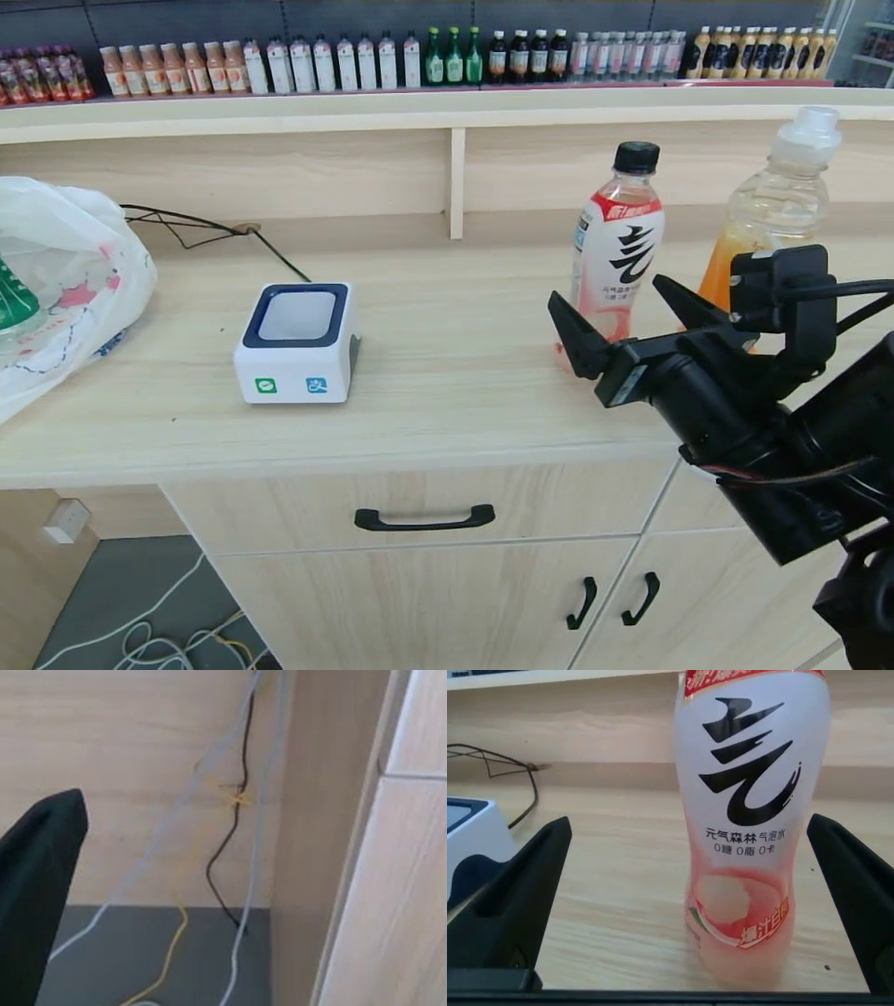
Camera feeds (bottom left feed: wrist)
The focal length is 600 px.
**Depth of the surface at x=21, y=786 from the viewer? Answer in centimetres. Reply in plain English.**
Somewhere near 107.7 cm.

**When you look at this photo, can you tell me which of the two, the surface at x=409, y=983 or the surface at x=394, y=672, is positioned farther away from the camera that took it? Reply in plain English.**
The surface at x=409, y=983 is further.

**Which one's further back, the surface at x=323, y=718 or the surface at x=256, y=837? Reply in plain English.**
I think the surface at x=256, y=837.

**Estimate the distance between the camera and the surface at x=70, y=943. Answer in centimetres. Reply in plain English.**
It's about 124.1 cm away.

